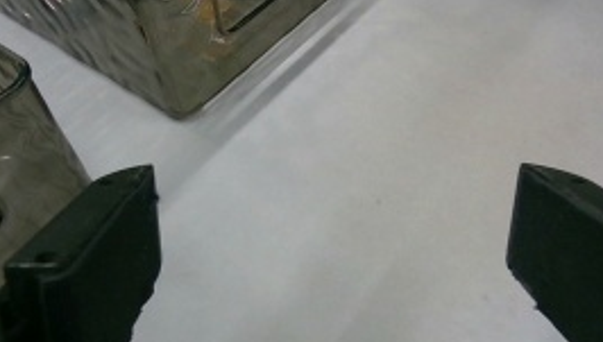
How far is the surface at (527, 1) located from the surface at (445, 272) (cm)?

19.1

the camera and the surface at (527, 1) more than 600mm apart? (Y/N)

N

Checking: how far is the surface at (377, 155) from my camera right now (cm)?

22.9

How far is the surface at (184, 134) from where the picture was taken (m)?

0.239

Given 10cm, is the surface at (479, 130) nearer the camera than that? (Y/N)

N

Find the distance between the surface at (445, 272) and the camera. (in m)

0.194

